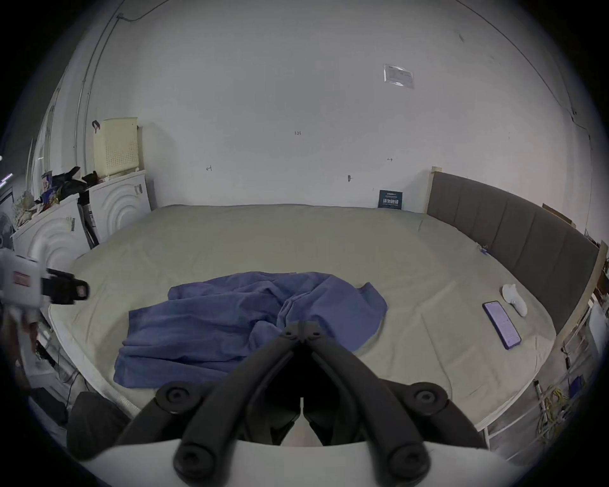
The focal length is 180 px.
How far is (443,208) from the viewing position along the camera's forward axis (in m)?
0.84

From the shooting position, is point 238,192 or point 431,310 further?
point 238,192

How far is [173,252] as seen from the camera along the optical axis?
53.6 centimetres

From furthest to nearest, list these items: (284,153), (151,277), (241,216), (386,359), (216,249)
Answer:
(284,153), (241,216), (216,249), (151,277), (386,359)

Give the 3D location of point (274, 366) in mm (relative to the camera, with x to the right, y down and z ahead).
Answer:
(-13, 53, 67)

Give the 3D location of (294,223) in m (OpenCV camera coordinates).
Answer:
(-0.045, -0.093, 0.807)

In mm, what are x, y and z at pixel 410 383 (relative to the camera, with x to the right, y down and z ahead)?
(172, 227, 201)

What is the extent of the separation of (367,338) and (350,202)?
100.2 cm

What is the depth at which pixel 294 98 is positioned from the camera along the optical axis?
0.88m

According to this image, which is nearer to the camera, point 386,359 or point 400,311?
point 386,359

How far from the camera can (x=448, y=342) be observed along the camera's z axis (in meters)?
0.25

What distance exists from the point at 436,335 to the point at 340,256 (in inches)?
13.90

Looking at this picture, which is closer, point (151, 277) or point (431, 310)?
point (431, 310)

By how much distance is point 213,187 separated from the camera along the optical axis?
1152 millimetres

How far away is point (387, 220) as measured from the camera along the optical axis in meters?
0.88

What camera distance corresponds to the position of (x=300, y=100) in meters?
0.88

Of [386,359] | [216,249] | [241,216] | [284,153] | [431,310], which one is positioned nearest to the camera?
[386,359]

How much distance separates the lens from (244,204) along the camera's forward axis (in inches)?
47.40

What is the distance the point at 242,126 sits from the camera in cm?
96.7

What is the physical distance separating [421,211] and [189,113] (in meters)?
1.85

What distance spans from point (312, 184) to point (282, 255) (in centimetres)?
71.4

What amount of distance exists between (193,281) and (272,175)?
0.88 m

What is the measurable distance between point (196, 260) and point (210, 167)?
89.5cm
